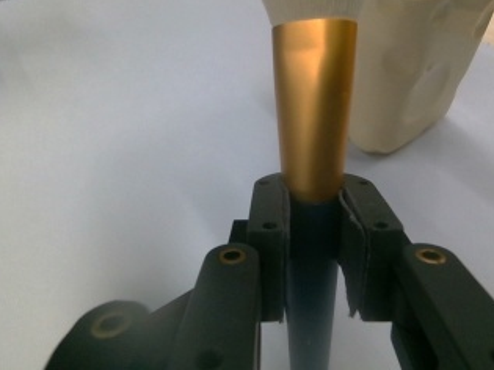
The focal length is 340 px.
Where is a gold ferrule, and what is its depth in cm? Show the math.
Position in the image: (314, 43)
Opposite edges: (315, 19), (315, 201)
Size in pixels = 201 - 19 = 182 px
Physical size ≈ 4.2 cm
Distance from the camera = focal length * physical size / size in pixels = 340 * 4.2 / 182 = 7.8 cm
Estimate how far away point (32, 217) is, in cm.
21.5
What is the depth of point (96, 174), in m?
0.234
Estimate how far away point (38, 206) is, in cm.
22.0
